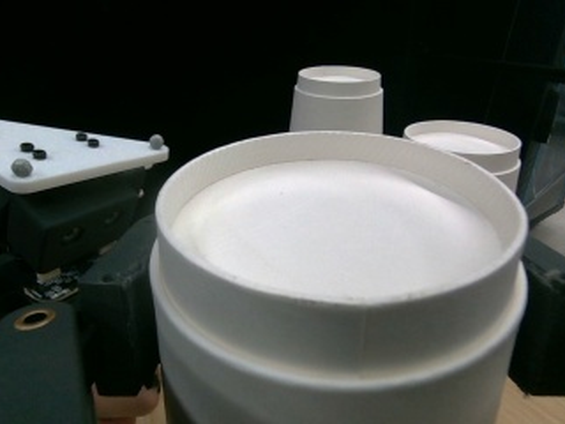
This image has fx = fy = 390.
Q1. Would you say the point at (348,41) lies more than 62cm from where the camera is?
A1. Yes.

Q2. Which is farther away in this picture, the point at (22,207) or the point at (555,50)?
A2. point at (555,50)

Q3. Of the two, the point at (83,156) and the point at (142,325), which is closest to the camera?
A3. point at (142,325)

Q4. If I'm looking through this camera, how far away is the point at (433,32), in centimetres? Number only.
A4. 126.8

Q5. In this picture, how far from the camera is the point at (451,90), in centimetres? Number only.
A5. 128.2

